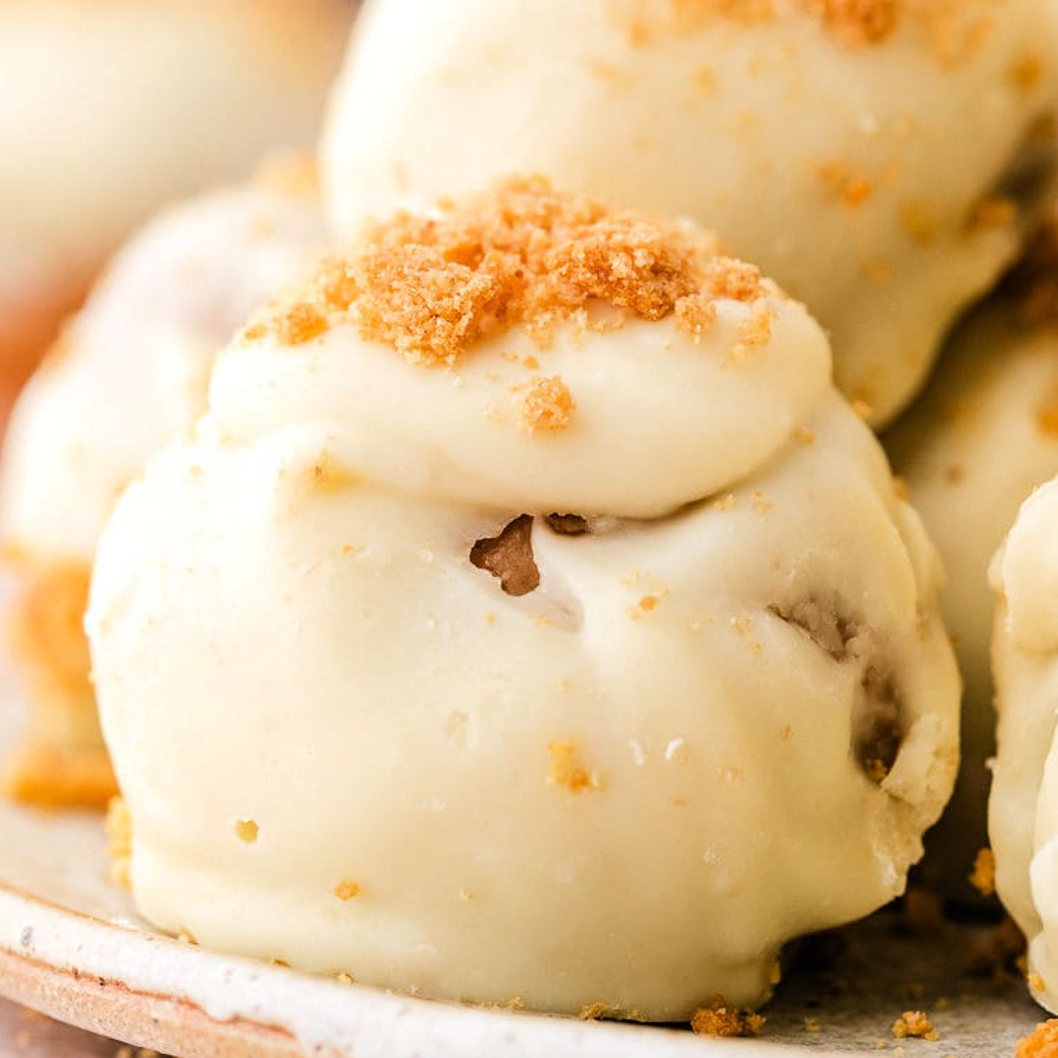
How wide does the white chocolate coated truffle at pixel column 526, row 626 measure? ~3.7 cm.
